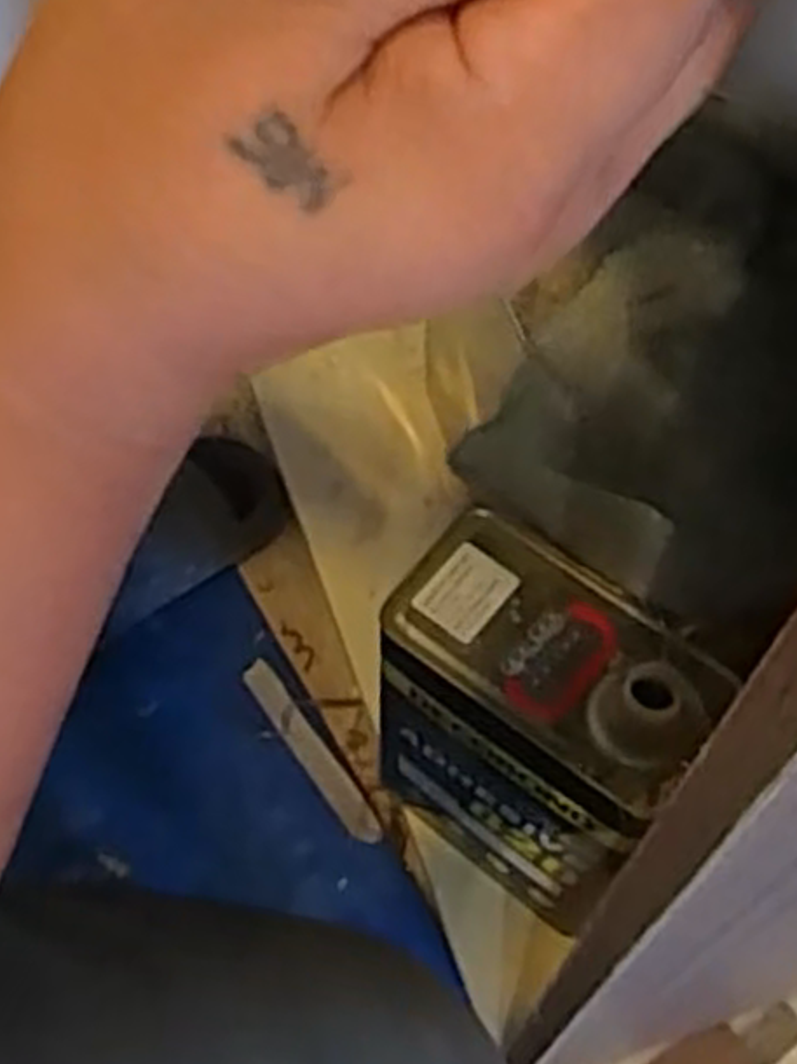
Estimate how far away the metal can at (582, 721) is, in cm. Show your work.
Edge pixels: (381, 608), (661, 800)
True size ≈ 18.4 cm
Apparent size = √((661 - 381)² + (800 - 608)²) = 340 px
Focal length ≈ 1330 px
Depth = focal length · true size / apparent size = 1330 · 18.4 / 340 = 72.0 cm
